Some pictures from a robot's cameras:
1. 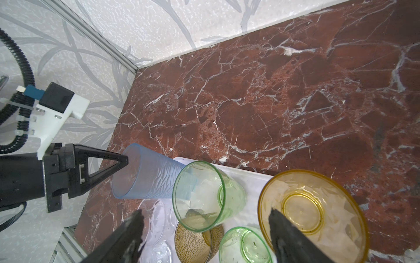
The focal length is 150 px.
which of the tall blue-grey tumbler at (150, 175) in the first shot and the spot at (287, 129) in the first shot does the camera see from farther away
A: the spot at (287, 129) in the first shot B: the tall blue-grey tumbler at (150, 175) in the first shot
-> A
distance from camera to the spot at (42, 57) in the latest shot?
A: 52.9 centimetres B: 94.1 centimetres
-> A
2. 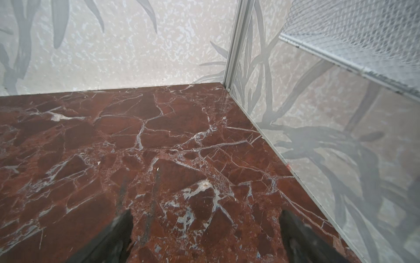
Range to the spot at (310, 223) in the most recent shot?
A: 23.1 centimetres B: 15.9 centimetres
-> A
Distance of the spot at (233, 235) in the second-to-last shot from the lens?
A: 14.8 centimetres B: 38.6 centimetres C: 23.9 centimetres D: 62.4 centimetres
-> C
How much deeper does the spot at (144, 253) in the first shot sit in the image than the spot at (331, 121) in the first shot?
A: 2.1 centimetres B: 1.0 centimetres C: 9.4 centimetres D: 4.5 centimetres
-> C
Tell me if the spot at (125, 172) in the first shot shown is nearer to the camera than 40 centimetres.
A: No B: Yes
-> B
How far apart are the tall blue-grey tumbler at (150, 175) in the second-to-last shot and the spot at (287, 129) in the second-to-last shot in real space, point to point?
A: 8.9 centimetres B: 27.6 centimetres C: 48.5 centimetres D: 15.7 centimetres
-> B
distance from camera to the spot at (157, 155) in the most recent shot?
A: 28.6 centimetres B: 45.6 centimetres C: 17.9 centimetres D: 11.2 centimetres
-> A
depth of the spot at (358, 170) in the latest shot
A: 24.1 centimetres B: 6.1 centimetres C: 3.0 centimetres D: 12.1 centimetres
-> A
